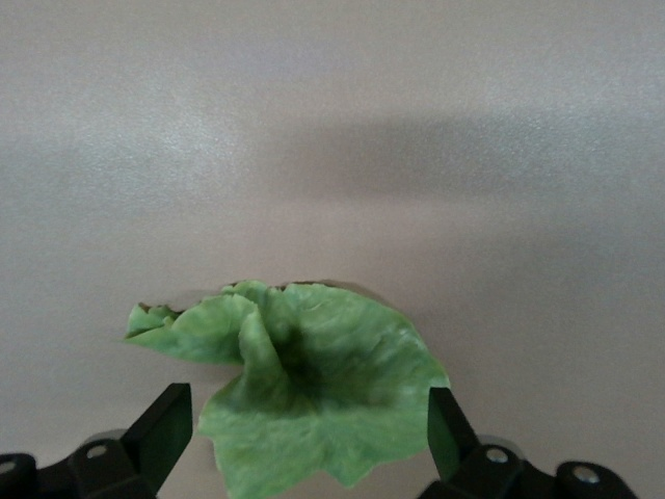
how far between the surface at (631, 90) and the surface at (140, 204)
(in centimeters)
It comes to 20.8 centimeters.
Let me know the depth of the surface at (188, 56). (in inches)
Estimated at 6.1 inches.
